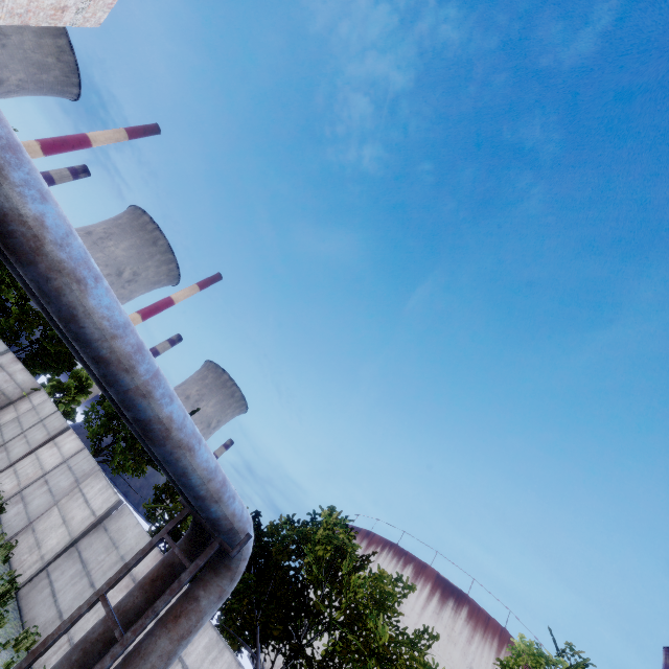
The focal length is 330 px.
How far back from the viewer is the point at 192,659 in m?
8.52

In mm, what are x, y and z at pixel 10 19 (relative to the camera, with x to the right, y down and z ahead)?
(-10412, -10143, 10766)

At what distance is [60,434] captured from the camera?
1862cm

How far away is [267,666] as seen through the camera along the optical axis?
60000 mm

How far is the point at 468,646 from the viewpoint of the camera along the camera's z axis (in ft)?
183

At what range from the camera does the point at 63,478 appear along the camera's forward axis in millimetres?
15570

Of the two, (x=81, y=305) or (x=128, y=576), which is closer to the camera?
(x=81, y=305)

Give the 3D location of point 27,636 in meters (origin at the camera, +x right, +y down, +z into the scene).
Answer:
(-8.78, 8.63, 9.57)

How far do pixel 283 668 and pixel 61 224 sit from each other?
556 inches

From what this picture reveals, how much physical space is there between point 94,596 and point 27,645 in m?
8.10

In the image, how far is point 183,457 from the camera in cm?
435

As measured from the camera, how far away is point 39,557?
12.1 m

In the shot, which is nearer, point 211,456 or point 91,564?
point 211,456

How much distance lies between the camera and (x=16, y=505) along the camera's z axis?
14.8 metres

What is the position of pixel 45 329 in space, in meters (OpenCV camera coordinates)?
(-22.70, -0.37, 26.27)

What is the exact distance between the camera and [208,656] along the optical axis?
27.8ft

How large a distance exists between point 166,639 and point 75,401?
2748 centimetres

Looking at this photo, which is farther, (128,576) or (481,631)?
(481,631)

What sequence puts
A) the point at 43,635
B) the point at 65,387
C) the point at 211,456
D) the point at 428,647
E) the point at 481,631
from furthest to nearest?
the point at 481,631
the point at 65,387
the point at 428,647
the point at 43,635
the point at 211,456

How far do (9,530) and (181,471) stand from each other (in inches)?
620

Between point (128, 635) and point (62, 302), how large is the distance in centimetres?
441

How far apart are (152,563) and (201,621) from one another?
787 cm

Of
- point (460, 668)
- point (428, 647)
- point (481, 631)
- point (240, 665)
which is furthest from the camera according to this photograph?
point (481, 631)
